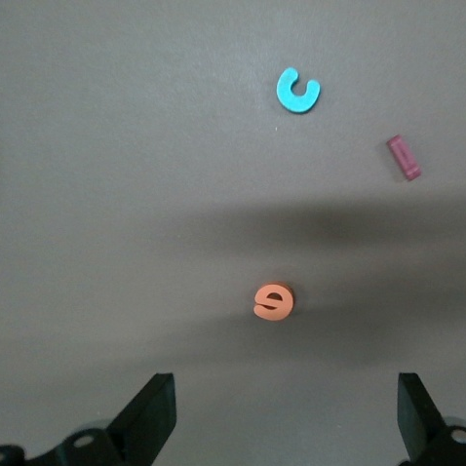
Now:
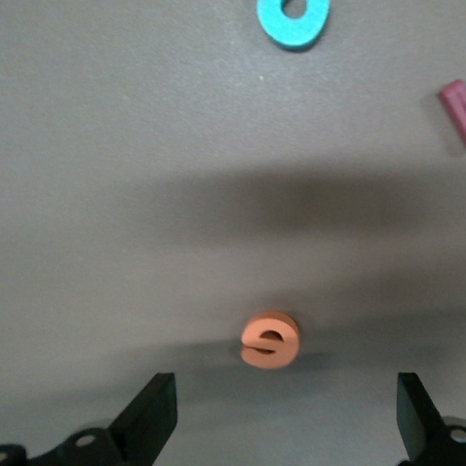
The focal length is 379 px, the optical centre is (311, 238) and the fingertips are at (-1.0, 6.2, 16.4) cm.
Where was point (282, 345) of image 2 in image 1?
[281, 303]
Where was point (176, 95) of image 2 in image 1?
[222, 136]
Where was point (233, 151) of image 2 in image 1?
[256, 173]
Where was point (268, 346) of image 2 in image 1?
[272, 304]
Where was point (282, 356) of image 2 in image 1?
[281, 311]
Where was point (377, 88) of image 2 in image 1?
[349, 137]
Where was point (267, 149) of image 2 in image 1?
[278, 173]
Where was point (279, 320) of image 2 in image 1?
[280, 286]
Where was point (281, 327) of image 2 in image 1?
[281, 290]
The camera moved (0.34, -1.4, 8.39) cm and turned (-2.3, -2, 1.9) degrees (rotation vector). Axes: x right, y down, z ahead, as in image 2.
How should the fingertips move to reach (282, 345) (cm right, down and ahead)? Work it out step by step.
Match in image 1: (281, 303)
Lens distortion: small
Without the rotation = (281, 303) rotated by (2.3, 2, -1.9) degrees = (296, 288)
Parallax in y = 288 − 345 = -57 px
Pixels from centre = 288 − 238 = 50 px
Depth = (focal length × move down − pixels from centre × move ahead) ÷ parallax = (379 × (-1.4) − 50 × 8.39) ÷ (-57) = (-530.6 − 419.5) ÷ (-57) = -950.1 ÷ (-57) = 16.7 cm
Right of the camera = (x − centre x) × depth ÷ focal length = (282 − 311) × 16.7 ÷ 379 = -1.3 cm
Down from the camera = (y − centre y) × depth ÷ focal length = (345 − 238) × 16.7 ÷ 379 = 4.7 cm
Offset = (right, down, depth) − fingertips = (-1.3, 4.7, 16.7) − (-1.0, 6.2, 16.4) = (-0.3, -1.5, 0.3) cm
Between the fingers? maybe
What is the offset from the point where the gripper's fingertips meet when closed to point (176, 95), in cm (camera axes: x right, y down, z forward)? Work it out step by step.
Match in image 1: (222, 136)
Lens distortion: small
Without the rotation = (222, 136) rotated by (2.3, 2, -1.9) degrees = (231, 123)
Parallax in x = 231 − 176 = 55 px
Pixels from centre = 231 − 311 = -80 px
Depth = (focal length × move right − pixels from centre × move ahead) ÷ parallax = (379 × 0.34 − (-80) × 8.39) ÷ 55 = (128.86 − (-671.2)) ÷ 55 = 800.06 ÷ 55 = 14.5 cm
Right of the camera = (x − centre x) × depth ÷ focal length = (176 − 311) × 14.5 ÷ 379 = -5.2 cm
Down from the camera = (y − centre y) × depth ÷ focal length = (95 − 238) × 14.5 ÷ 379 = -5.5 cm
Offset = (right, down, depth) − fingertips = (-5.2, -5.5, 14.5) − (-1.0, 6.2, 16.4) = (-4.2, -11.7, -1.9) cm
Between the fingers? no
